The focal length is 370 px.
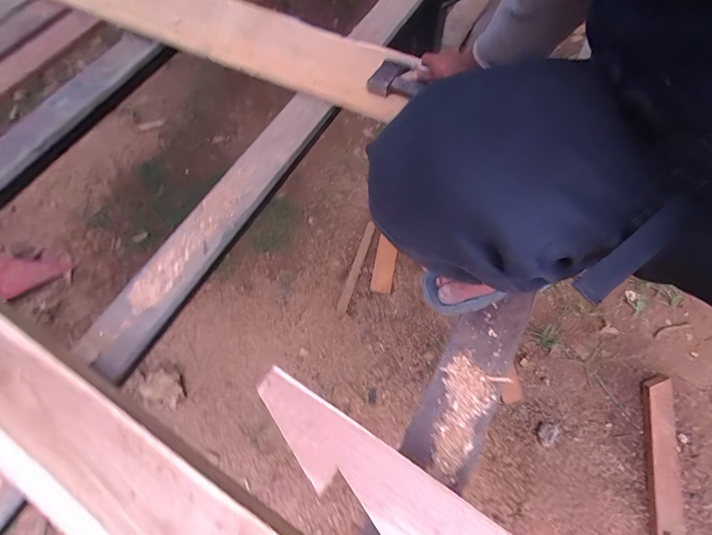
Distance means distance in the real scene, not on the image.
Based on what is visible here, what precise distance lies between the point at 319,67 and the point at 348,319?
0.840 m

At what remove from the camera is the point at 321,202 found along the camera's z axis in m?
1.595

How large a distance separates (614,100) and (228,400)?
128.1 cm

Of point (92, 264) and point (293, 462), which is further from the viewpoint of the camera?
point (92, 264)

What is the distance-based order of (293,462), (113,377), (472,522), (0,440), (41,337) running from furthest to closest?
(41,337) → (293,462) → (113,377) → (0,440) → (472,522)

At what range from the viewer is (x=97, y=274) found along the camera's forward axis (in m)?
1.417

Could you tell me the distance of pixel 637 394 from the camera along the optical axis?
126.0 centimetres

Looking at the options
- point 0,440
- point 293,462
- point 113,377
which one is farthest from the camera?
point 293,462

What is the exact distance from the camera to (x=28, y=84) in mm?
826

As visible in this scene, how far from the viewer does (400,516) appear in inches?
14.61

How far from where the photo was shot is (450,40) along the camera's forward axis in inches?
76.95

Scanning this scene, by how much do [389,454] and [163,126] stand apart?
6.914ft

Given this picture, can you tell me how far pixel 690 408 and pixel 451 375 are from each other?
4.034 ft

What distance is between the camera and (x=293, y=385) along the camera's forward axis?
423 mm

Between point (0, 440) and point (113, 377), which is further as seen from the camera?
point (113, 377)

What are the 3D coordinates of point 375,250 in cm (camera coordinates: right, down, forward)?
(7.7, -6.9, 149.4)

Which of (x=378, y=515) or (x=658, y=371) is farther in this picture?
(x=658, y=371)

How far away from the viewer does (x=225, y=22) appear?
0.969 meters

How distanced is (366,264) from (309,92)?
779 millimetres

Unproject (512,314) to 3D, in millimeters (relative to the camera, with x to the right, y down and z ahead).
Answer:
(238, 71, 566)

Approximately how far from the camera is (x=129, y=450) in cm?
41.9

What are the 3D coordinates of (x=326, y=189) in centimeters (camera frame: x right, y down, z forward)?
(-13.0, -33.8, 161.6)

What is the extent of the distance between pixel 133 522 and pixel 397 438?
0.892 metres
